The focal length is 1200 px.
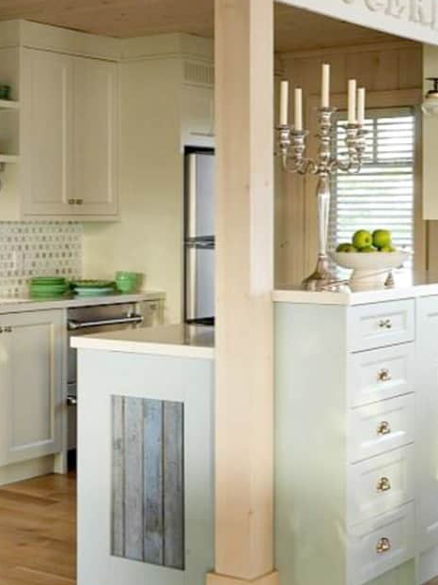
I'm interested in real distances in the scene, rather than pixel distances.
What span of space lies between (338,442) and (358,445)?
0.10 m

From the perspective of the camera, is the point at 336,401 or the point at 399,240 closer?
the point at 336,401

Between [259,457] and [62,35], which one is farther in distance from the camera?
[62,35]

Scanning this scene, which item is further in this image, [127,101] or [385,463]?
[127,101]

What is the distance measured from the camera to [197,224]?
6.84 meters

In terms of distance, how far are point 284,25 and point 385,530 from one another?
3.36 m

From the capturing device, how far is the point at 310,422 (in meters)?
3.80

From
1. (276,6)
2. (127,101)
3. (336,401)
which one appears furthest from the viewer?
(127,101)

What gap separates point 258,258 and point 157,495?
0.87m

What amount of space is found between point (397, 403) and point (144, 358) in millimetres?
861

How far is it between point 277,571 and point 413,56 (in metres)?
3.99

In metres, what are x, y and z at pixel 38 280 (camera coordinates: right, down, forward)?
(-0.98, -0.06, 6.46)

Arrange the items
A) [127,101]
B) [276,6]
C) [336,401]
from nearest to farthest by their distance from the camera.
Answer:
[336,401], [276,6], [127,101]

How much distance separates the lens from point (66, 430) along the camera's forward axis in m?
6.17

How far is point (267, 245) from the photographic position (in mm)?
3820

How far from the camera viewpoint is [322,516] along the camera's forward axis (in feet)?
12.4

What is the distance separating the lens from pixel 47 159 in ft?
21.1

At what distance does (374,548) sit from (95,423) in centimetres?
102

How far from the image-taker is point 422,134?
276 inches

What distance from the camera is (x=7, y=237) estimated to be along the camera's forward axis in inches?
261

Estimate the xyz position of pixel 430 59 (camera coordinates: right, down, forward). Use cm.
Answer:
(103, -113, 581)

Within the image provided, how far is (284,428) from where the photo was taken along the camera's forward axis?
3.85 m

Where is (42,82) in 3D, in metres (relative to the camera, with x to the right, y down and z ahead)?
(-0.95, -1.13, 6.37)
